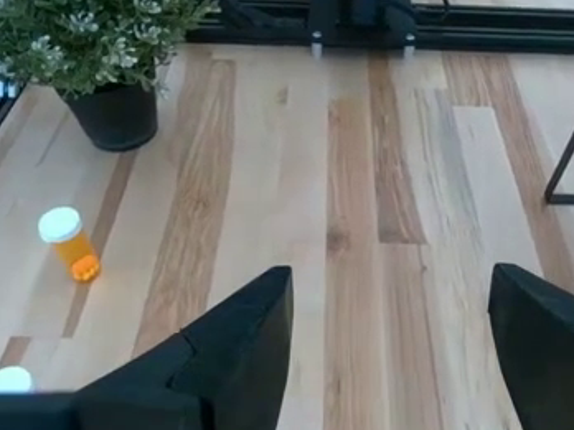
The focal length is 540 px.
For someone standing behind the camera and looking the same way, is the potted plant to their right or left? left
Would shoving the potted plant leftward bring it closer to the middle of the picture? no
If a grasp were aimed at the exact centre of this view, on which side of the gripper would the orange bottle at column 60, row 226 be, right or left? left
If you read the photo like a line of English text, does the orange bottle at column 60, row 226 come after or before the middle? before
